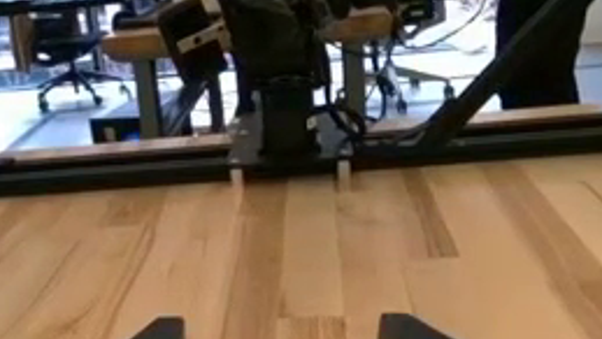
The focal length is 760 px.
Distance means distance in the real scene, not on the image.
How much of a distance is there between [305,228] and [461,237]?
0.128 m

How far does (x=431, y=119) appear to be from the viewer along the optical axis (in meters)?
0.793

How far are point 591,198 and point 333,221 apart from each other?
0.706 ft

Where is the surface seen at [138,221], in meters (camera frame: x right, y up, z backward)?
(-0.151, -0.049, -0.683)

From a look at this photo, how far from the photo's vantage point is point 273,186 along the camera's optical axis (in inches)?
29.42

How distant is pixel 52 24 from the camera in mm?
3872

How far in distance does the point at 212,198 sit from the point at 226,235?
10.1cm

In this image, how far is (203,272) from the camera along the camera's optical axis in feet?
1.879

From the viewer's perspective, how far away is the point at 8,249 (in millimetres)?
643

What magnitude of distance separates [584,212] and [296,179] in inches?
10.62

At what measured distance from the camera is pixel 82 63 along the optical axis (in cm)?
397.0

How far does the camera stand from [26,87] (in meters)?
4.001

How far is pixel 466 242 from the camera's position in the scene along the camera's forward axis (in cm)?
59.1

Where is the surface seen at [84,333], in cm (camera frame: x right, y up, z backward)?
(-14.6, -11.1, -49.1)

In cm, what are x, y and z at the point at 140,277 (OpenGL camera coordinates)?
(-12.5, -8.4, -57.1)

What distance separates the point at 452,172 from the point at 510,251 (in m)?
0.186

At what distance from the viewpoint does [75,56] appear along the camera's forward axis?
12.829 ft
